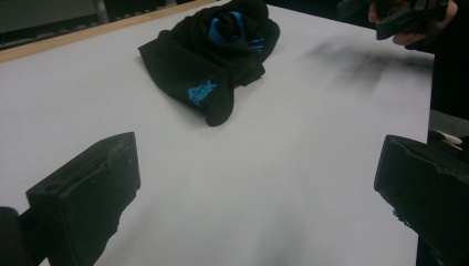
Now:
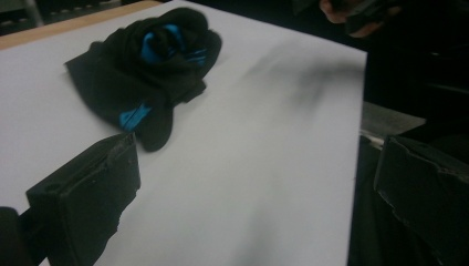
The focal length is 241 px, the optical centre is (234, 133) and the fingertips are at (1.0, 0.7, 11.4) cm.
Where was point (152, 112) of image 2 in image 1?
[217, 88]
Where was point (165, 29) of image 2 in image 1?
[230, 15]
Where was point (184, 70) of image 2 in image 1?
[246, 53]
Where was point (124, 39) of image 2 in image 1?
[193, 23]
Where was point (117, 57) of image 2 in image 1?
[186, 39]
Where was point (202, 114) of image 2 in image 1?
[261, 97]
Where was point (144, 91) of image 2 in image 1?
[210, 69]
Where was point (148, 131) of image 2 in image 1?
[215, 104]
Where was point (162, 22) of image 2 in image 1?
[226, 9]
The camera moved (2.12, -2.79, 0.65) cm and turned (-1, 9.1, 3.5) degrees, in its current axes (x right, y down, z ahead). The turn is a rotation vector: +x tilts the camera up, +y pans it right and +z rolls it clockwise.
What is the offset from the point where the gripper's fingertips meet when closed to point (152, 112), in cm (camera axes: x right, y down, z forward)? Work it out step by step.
Match in image 1: (217, 88)
Lens distortion: small
With the camera's turn undone = (217, 88) rotated by (1, -9.1, -3.5) degrees = (175, 85)
Disparity in y = 85 - 112 = -27 px
Pixels from centre = 85 - 133 = -48 px
Depth = (focal length · move down - pixels from centre · move ahead) / disparity = (241 · (-2.79) - (-48) · 0.65) / (-27) = (-672.39 - (-31.2)) / (-27) = -641.19 / (-27) = 23.7 cm
Right of the camera ≈ -8.2 cm
Down from the camera ≈ -2.0 cm
From the fingertips = (right, down, depth) - fingertips = (-8.2, -2.0, 23.7) - (1.0, 0.7, 11.4) = (-9.2, -2.7, 12.3) cm
Between the fingers? no
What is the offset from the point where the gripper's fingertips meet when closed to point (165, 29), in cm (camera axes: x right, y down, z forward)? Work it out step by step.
Match in image 1: (230, 15)
Lens distortion: small
With the camera's turn undone = (230, 15) rotated by (1, -9.1, -3.5) degrees = (184, 9)
Disparity in y = 9 - 29 = -20 px
Pixels from centre = 9 - 133 = -124 px
Depth = (focal length · move down - pixels from centre · move ahead) / disparity = (241 · (-2.79) - (-124) · 0.65) / (-20) = (-672.39 - (-80.6)) / (-20) = -591.79 / (-20) = 29.6 cm
Right of the camera = (x - centre x) · depth / focal length = (165 - 234) · 29.6 / 241 = -8.5 cm
Down from the camera = (y - centre y) · depth / focal length = (29 - 133) · 29.6 / 241 = -12.8 cm
From the fingertips = (right, down, depth) - fingertips = (-8.5, -12.8, 29.6) - (1.0, 0.7, 11.4) = (-9.5, -13.5, 18.2) cm
Between the fingers? no
